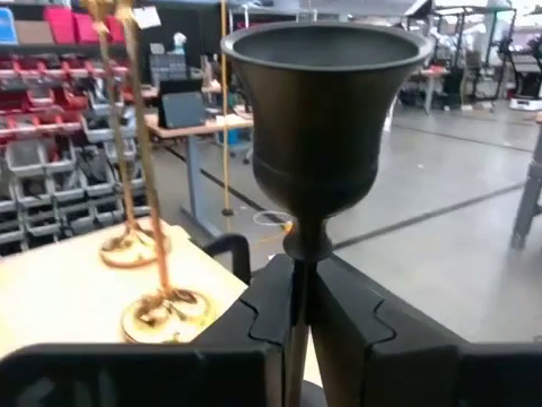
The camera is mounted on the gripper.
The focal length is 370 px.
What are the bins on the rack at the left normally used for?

They are normally used for storing and sorting small items.

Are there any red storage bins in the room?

Yes, on the left.

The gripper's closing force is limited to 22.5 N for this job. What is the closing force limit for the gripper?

The gripper's closing force is limited to 22.5 N.

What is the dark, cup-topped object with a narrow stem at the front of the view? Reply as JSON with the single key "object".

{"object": "candle holder"}

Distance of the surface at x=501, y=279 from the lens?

2.05 m

